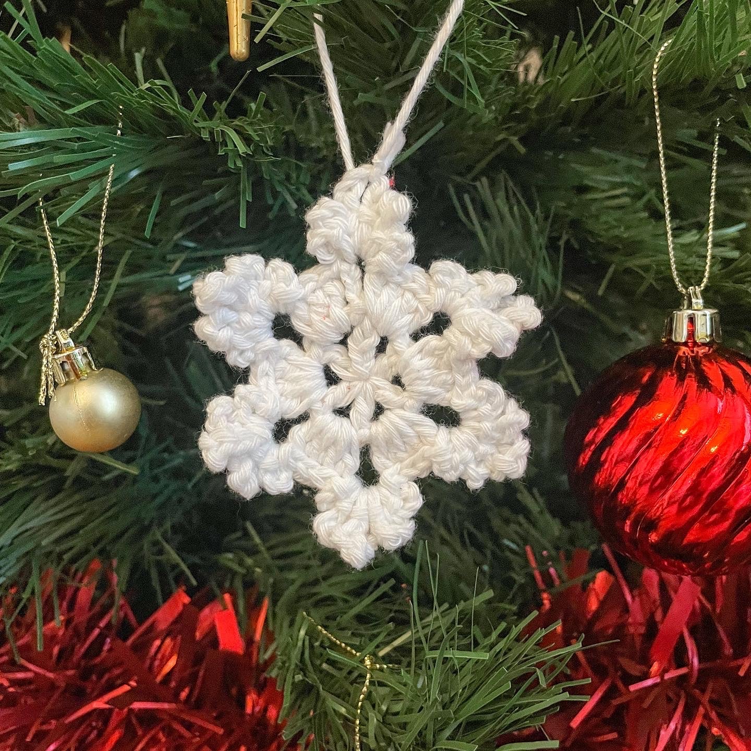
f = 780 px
The image puts the gold bauble cap at (693, 322) at a depth of 20 centimeters.
To grasp the white yarn snowflake at (363, 371), the gripper must open about 9 centimeters.
The image puts the white yarn snowflake at (363, 371) at a depth of 22 centimeters.
As the crow flies, the white yarn cord at (332, 94) to the gold bauble at (95, 411) is 11 centimeters.
Taking its longest dimension, the gold string hanger at (66, 332) measures about 9 centimeters.
The white yarn cord at (332, 94) lies at roughly 20 centimeters from the camera.
